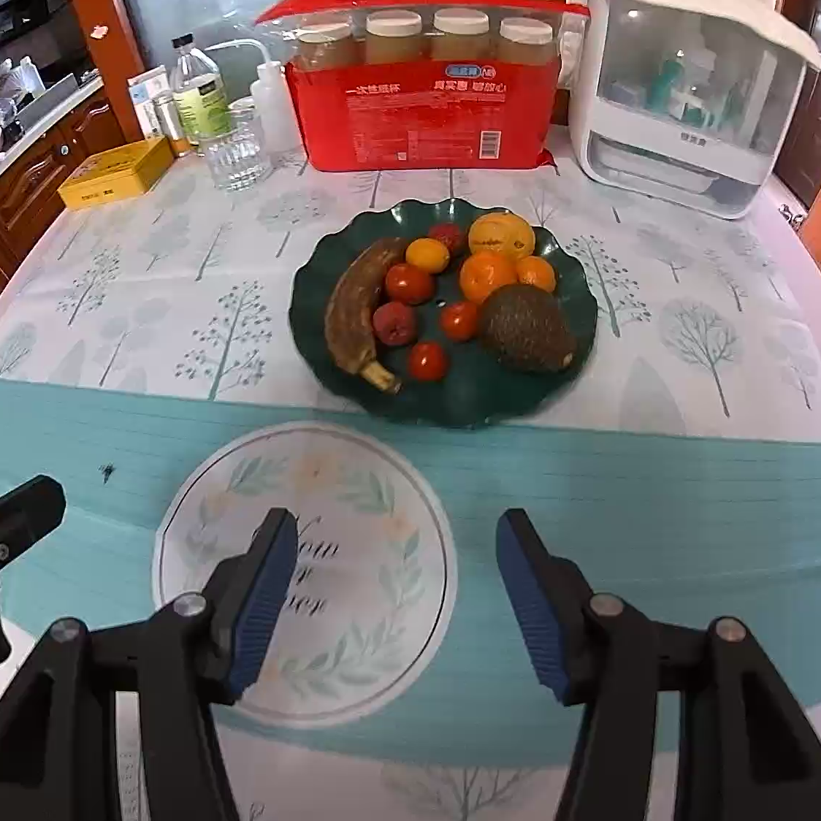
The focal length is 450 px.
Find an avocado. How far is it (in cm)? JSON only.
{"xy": [522, 325], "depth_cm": 27.7}
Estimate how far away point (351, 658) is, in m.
0.229
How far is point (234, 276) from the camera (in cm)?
39.5
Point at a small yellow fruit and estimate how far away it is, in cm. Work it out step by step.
Location: (429, 256)
Edges: (409, 244), (448, 264)
Size in pixels = sqrt((448 - 409)**2 + (264 - 244)**2) = 44 px
True size ~ 3.6 cm
Distance = focal length * true size / size in pixels = 450 * 3.6 / 44 = 36.8 cm
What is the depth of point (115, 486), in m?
0.291
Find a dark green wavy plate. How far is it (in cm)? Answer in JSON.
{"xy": [477, 391], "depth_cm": 30.4}
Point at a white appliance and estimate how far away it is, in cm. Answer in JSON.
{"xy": [692, 71], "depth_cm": 29.3}
